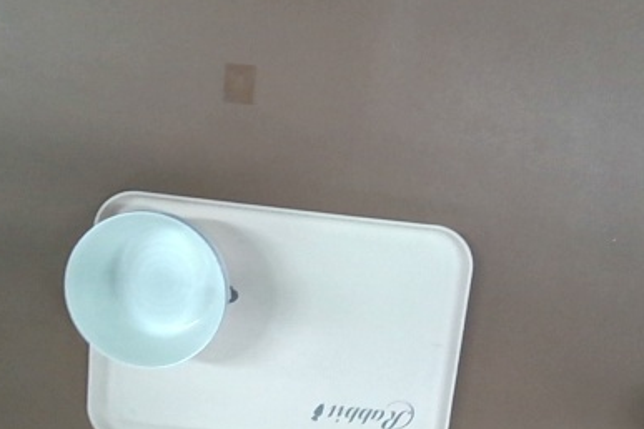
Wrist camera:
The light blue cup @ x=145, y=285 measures 12cm across.
